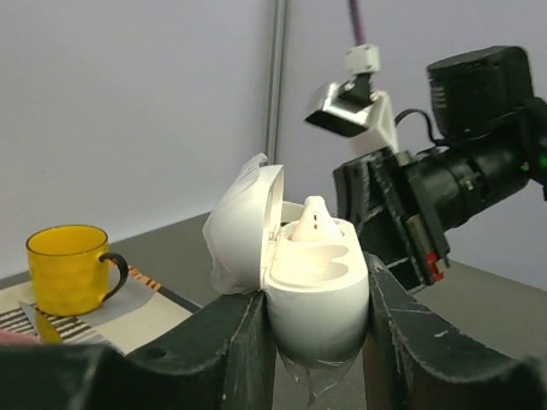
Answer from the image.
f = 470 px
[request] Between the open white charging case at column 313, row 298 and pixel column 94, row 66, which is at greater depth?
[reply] Pixel column 94, row 66
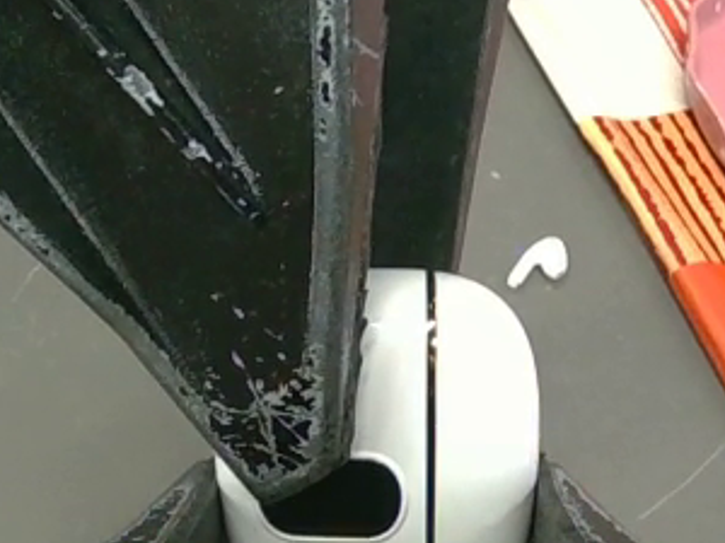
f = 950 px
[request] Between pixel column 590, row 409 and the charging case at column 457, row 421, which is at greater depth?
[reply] Pixel column 590, row 409
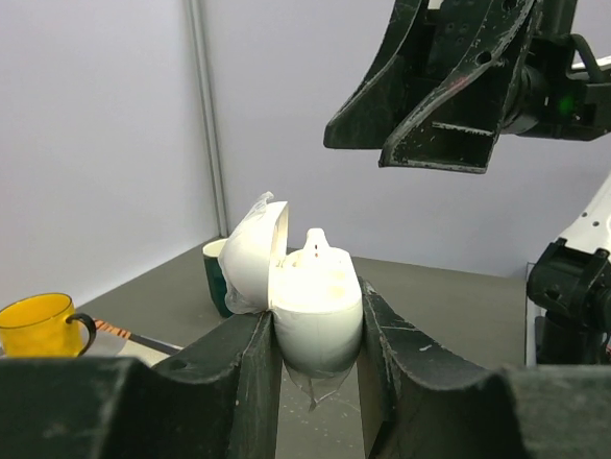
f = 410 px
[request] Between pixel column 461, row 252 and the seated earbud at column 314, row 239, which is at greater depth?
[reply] Pixel column 461, row 252
